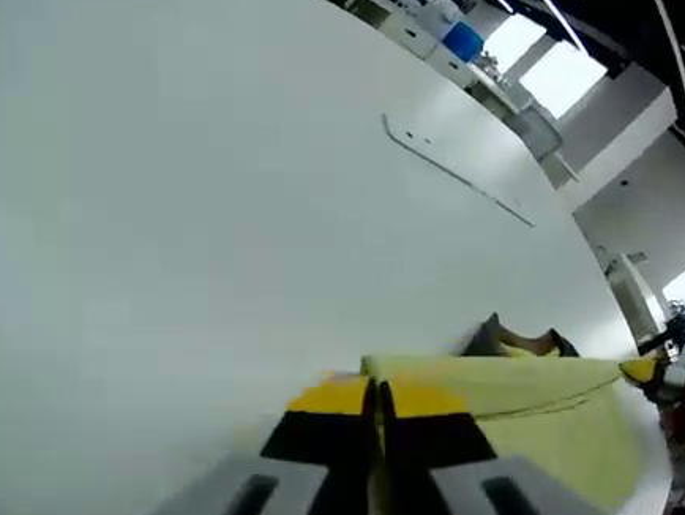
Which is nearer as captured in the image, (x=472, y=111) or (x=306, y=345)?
(x=306, y=345)

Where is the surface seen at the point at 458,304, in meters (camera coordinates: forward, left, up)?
(0.230, -0.084, -0.035)

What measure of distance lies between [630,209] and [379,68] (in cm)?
502.2

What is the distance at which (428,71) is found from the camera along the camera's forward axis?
0.745 m

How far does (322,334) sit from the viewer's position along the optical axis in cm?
15.6

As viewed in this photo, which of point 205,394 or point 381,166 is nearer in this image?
point 205,394

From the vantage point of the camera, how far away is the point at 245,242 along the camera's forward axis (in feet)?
0.527

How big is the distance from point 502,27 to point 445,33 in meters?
5.058

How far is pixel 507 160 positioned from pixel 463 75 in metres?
1.907

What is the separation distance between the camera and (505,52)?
16.973ft

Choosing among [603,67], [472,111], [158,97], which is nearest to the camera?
[158,97]

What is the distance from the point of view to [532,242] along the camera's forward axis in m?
0.418

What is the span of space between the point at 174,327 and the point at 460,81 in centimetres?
257.3

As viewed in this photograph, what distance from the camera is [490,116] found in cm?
90.5

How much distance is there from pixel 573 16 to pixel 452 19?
341.0 centimetres

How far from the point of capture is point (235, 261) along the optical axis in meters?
0.152

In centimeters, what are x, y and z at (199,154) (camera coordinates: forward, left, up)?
(17.4, 8.4, 5.8)

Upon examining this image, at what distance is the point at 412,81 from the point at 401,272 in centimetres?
50.5

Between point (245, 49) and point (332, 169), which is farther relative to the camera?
point (245, 49)

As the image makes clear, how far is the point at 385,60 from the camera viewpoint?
1.810 feet

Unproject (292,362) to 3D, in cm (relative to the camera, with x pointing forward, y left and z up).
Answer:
(13.9, 2.2, -4.6)

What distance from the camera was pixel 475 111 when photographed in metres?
0.778

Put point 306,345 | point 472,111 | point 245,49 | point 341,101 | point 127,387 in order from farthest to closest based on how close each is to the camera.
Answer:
point 472,111 > point 341,101 > point 245,49 > point 306,345 > point 127,387
